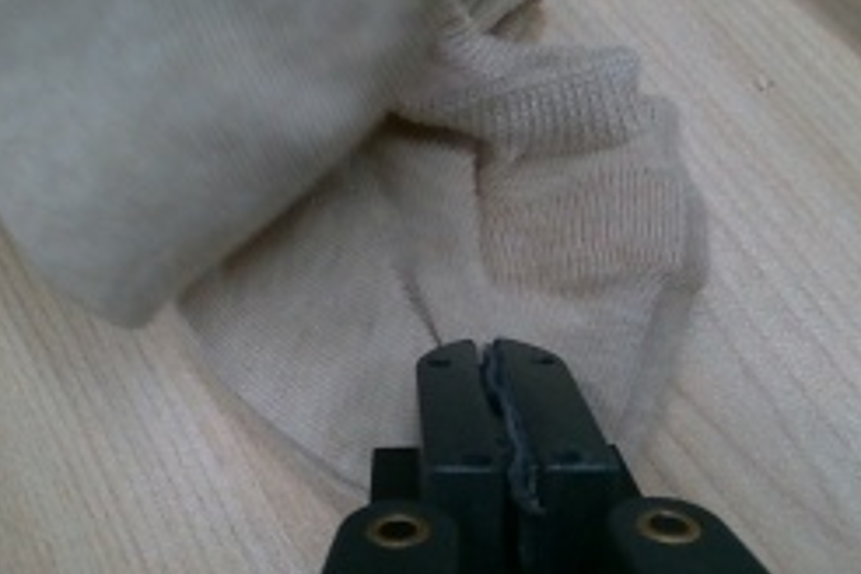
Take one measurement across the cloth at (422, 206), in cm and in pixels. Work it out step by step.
True size ≈ 9.0 cm
Edges: (6, 217), (695, 199)
Size in the image = √((695 - 6)² + (217 - 199)²) = 689 px
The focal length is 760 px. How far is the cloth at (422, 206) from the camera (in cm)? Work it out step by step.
Distance from the camera = focal length × true size / size in the image = 760 × 9.0 / 689 = 9.9 cm
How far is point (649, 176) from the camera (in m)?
0.099
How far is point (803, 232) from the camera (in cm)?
11.8
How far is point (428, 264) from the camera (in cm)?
10.5
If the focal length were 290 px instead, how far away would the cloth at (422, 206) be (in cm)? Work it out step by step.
Distance from the camera = focal length × true size / size in the image = 290 × 9.0 / 689 = 3.8 cm
